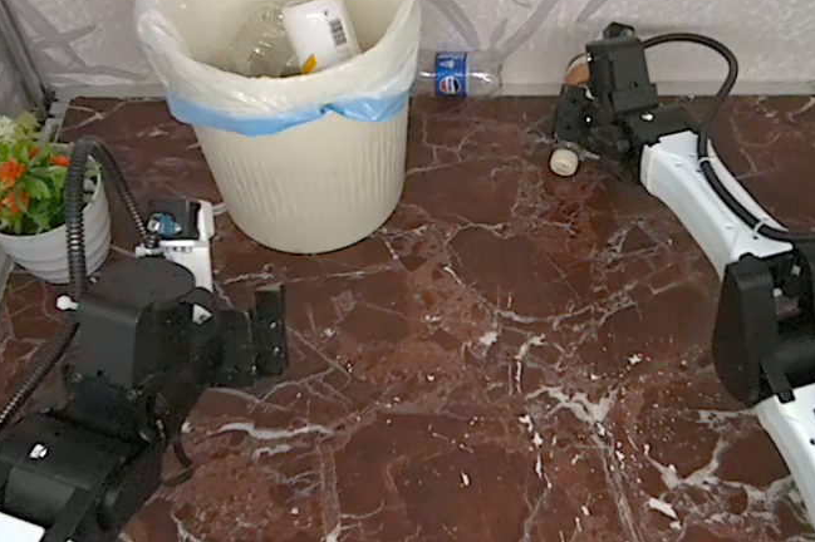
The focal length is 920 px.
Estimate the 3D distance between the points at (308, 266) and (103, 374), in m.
0.521
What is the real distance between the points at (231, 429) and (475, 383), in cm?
25.4
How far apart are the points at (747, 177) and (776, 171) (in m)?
0.037
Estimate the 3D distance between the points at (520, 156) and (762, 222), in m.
0.432
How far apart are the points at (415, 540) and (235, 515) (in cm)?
17.3
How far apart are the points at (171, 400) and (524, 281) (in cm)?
53.3
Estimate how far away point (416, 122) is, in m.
1.211
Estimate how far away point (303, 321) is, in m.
1.016
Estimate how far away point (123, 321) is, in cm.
53.3
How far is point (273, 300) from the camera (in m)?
0.689
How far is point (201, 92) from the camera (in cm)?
84.8
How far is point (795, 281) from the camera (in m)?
0.785
